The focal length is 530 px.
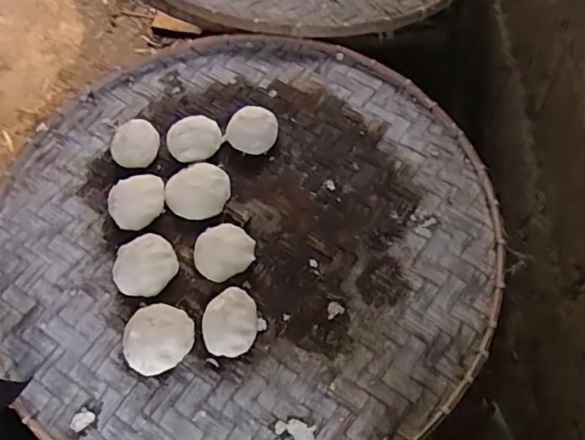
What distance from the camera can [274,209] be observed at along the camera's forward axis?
2.564 ft

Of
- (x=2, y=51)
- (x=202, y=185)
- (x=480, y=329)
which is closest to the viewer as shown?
(x=480, y=329)

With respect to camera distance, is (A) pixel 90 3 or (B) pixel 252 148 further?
(A) pixel 90 3

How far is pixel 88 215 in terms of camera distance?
2.555ft

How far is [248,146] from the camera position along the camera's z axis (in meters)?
0.823

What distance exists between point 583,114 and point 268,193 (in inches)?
17.30

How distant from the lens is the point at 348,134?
84.2 centimetres

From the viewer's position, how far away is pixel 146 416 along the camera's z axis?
64.3cm

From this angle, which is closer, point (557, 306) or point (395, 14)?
point (557, 306)

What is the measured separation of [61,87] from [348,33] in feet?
4.032

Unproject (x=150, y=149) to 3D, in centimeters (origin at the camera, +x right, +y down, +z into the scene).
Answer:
(-21.7, -10.8, 80.5)

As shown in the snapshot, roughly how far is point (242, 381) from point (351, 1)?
0.698 metres

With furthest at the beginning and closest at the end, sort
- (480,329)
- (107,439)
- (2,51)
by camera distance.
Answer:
(2,51) > (480,329) > (107,439)

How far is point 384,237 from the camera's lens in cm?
75.6

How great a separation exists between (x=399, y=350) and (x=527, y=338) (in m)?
0.293

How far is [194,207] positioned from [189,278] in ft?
0.345

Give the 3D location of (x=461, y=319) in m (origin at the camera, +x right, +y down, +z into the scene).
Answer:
(0.225, 0.132, 0.704)

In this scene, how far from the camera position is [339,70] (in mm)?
896

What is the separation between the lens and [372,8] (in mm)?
959

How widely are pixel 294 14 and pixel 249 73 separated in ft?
0.465

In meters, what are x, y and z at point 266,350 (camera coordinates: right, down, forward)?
(-0.034, 0.168, 0.676)

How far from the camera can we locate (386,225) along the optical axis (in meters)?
0.770

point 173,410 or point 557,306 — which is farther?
point 557,306
